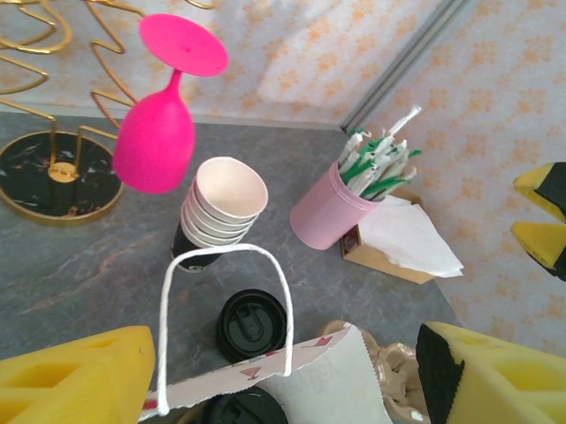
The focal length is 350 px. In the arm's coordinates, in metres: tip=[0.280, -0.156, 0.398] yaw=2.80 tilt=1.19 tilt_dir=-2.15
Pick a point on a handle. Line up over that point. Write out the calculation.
Handle: pixel (164, 408)
Where the gripper would land: (169, 409)
Gap right in the image ~ -0.002 m
Gap up in the image ~ 0.000 m
Image right, in the arm's axes = (cos(yaw), sin(yaw)) = (cos(2.80), sin(2.80)) = (-0.942, 0.335)
Image up, in the arm's axes = (-sin(yaw), cos(yaw)) = (-0.335, -0.942)
Move = gap right * image right + gap up * image up = -0.002 * (-0.942, 0.335) + 0.000 * (-0.335, -0.942) = (0.002, -0.001) m
Goal = tip + move = (0.280, -0.156) + (0.002, -0.001) = (0.282, -0.157) m
Length of the move = sqrt(0.002**2 + (-0.001)**2) = 0.002 m
Lined up to begin with (within 0.02 m)? 0.002 < 0.02, so yes
